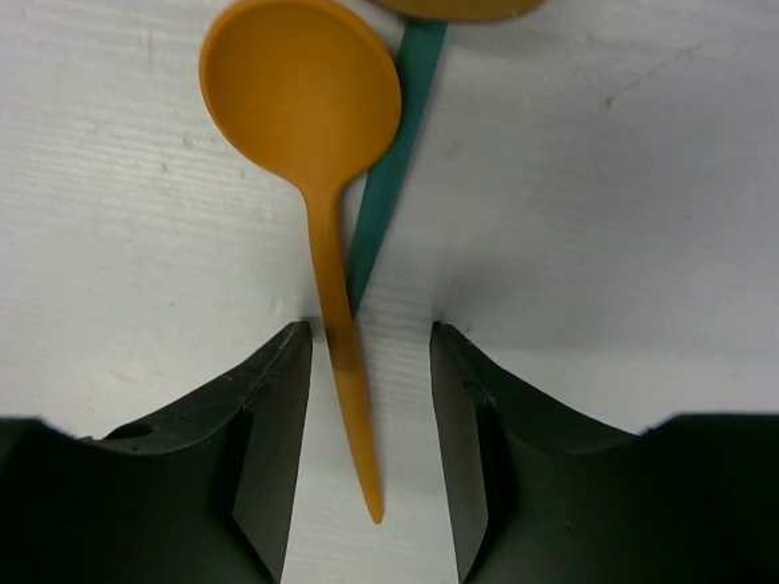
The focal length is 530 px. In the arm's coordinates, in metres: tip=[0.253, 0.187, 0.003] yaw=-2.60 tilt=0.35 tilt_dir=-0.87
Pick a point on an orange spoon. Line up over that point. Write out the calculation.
Orange spoon: pixel (299, 83)
Going straight down, the gripper lands at: (368, 333)
Error right in the image ≈ -0.014 m
Error up in the image ≈ 0.070 m
Image right, in the arm's axes = (cos(yaw), sin(yaw)) = (cos(-2.60), sin(-2.60)) = (-0.857, -0.516)
Image up, in the arm's axes = (-sin(yaw), cos(yaw)) = (0.516, -0.857)
Move = error right × image right + error up × image up = -0.014 × (-0.857, -0.516) + 0.070 × (0.516, -0.857) = (0.048, -0.053) m
Goal = tip + move = (0.253, 0.187) + (0.048, -0.053) = (0.301, 0.134) m
Distance to move = √(0.048² + (-0.053)²) = 0.072 m
Lined up to begin with (within 0.02 m)? 0.072 ≥ 0.02, so no
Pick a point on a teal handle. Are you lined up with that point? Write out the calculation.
Teal handle: pixel (421, 43)
Going straight down, the gripper lands at: (368, 333)
Error right in the image ≈ 0.012 m
Error up in the image ≈ 0.078 m
Image right, in the arm's axes = (cos(yaw), sin(yaw)) = (cos(-2.60), sin(-2.60)) = (-0.857, -0.516)
Image up, in the arm's axes = (-sin(yaw), cos(yaw)) = (0.516, -0.857)
Move = error right × image right + error up × image up = 0.012 × (-0.857, -0.516) + 0.078 × (0.516, -0.857) = (0.030, -0.073) m
Goal = tip + move = (0.253, 0.187) + (0.030, -0.073) = (0.283, 0.114) m
Distance to move = √(0.030² + (-0.073)²) = 0.079 m
Lined up (within 0.02 m)? 0.079 ≥ 0.02, so no
